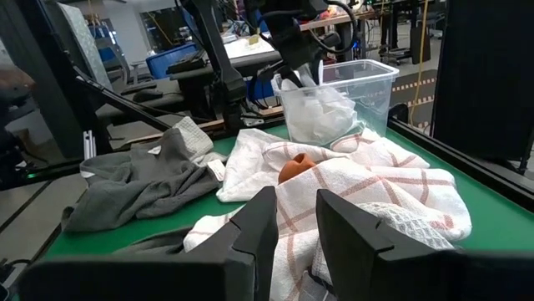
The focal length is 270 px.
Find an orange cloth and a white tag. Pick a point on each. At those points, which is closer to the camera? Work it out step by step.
Orange cloth: at (301, 163), depth ≈ 31.9 cm
White tag: at (215, 165), depth ≈ 57.3 cm
Compare the depths: 31.9 < 57.3
Closer to the camera: orange cloth
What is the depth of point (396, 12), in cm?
469.1
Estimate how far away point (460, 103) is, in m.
1.786
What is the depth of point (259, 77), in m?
0.566
